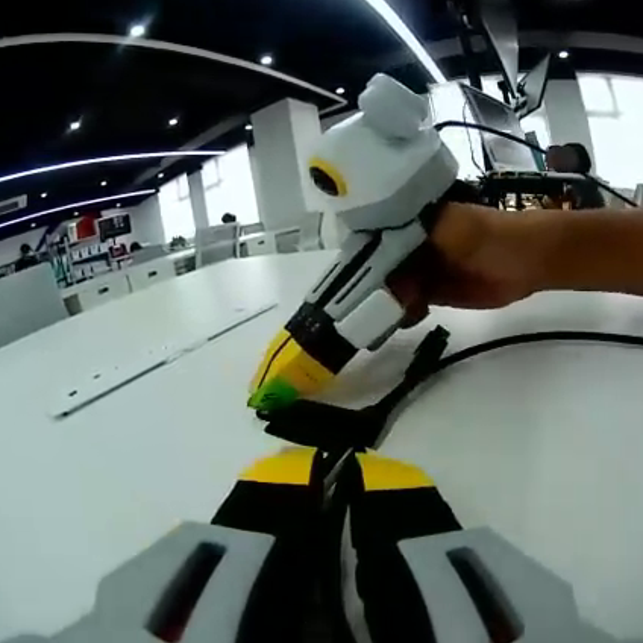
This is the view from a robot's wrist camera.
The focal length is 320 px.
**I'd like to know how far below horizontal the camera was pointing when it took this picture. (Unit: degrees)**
20°

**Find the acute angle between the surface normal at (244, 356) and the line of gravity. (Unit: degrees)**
0°

